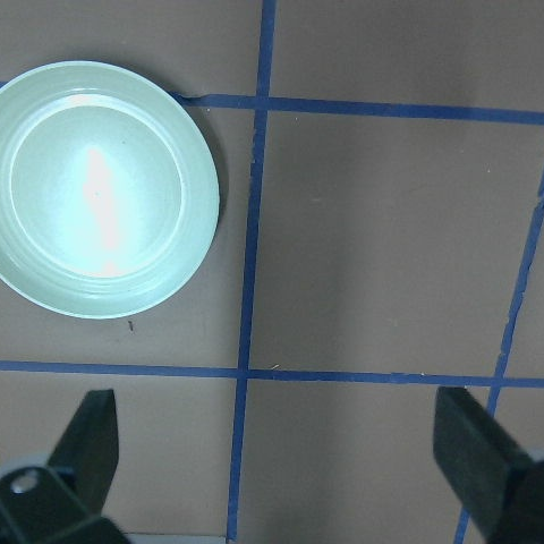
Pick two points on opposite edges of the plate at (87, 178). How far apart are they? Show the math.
Real size ≈ 19.6 cm
Opposite edges: (88, 61), (88, 317)
Size in the image = 317 - 61 = 256 px
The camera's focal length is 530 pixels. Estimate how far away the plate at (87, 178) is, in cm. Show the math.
Depth = focal length · real size / size in the image = 530 · 19.6 / 256 = 40.6 cm
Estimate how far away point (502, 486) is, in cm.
10.7
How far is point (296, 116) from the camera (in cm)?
41.2
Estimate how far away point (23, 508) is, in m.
0.091
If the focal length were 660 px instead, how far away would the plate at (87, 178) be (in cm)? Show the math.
Depth = focal length · real size / size in the image = 660 · 19.6 / 256 = 50.5 cm
